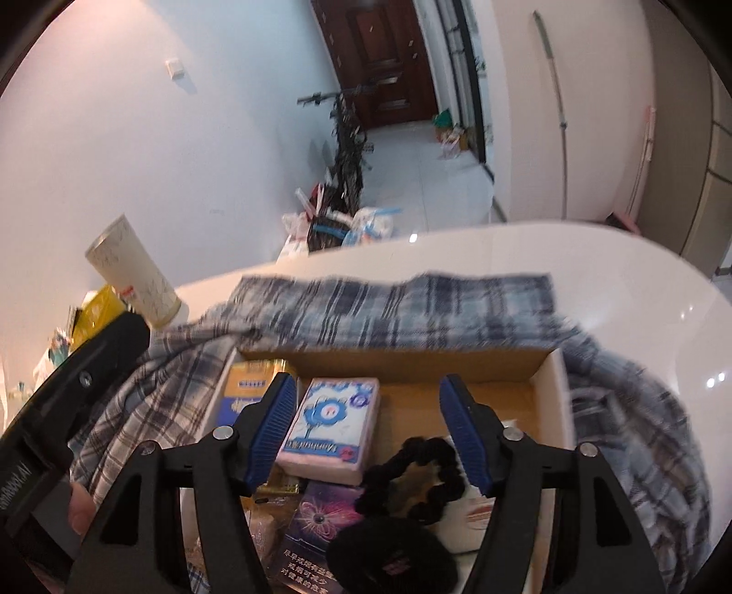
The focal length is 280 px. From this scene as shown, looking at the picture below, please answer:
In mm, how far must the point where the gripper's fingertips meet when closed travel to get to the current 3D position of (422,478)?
79

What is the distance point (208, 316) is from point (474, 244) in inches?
13.36

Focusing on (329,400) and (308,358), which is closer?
(329,400)

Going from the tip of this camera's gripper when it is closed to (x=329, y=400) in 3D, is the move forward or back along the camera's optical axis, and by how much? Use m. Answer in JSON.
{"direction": "forward", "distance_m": 0.047}

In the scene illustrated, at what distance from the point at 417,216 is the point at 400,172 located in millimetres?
775

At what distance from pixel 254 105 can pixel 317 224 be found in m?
0.841

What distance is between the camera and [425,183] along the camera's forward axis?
1.970 meters

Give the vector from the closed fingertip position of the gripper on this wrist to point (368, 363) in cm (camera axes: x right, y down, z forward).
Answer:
(0.1, 0.4, 6.3)

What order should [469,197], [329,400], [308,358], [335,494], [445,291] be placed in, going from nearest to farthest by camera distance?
[335,494] → [329,400] → [308,358] → [445,291] → [469,197]

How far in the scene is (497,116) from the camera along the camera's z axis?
104.9 centimetres

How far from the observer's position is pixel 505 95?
85.4 centimetres

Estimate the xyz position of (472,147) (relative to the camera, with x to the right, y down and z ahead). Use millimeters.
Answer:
(980, -1433, 2139)

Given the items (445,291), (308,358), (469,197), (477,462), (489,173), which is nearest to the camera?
(477,462)

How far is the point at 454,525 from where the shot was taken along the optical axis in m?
0.110

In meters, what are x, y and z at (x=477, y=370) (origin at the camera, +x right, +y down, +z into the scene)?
(0.075, 0.043, 0.173)

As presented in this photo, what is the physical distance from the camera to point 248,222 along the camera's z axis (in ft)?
4.015

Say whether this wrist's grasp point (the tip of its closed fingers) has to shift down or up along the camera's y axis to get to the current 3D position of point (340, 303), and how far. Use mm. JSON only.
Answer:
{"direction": "up", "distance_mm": 38}

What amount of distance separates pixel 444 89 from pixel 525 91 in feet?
7.384

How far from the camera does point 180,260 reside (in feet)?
2.695

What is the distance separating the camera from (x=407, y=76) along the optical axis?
8.784 ft

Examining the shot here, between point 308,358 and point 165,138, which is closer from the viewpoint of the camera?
point 308,358

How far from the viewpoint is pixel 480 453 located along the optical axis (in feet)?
0.220

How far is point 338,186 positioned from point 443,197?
2.346ft

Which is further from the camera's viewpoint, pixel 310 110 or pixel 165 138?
pixel 310 110

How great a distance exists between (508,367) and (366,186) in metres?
2.224

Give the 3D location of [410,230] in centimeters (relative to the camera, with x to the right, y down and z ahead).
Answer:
(27.0, -44.0, 160.6)

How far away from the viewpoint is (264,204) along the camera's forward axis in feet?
4.474
